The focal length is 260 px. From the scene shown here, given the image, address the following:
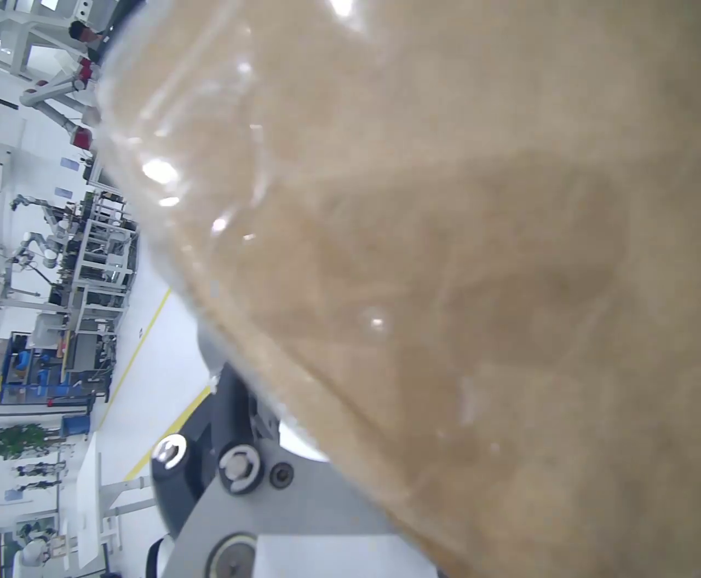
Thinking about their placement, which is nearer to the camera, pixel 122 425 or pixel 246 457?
pixel 246 457

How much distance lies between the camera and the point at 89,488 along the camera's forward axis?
47.19 inches

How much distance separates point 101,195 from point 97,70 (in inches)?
108.32

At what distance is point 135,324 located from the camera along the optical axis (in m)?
3.511

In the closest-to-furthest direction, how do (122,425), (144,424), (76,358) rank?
(144,424)
(122,425)
(76,358)

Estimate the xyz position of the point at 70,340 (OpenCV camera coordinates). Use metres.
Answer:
(-4.224, 0.763, 3.780)

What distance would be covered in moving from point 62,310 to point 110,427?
6.701 ft

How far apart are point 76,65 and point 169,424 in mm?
3471

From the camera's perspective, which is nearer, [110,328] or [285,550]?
[285,550]

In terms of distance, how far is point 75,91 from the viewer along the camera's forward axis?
2.316 metres

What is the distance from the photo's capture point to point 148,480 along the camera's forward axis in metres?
1.303

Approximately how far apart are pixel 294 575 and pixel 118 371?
17.013 ft

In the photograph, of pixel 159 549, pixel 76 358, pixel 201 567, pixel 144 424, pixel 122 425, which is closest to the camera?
pixel 201 567

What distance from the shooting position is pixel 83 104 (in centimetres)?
259.2

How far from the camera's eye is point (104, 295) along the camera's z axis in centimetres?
395.0

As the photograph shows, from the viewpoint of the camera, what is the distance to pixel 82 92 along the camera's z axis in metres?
2.410

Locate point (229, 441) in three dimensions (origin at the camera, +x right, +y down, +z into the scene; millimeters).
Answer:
(-29, 38, 65)

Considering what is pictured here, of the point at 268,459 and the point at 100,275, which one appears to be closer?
the point at 268,459

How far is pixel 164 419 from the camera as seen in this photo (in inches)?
87.32

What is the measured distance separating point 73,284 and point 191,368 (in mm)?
3283

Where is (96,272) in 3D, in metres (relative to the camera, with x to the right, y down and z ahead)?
(-3.792, -0.288, 3.822)

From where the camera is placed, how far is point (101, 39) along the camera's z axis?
6.310 feet

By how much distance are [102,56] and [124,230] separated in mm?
2922
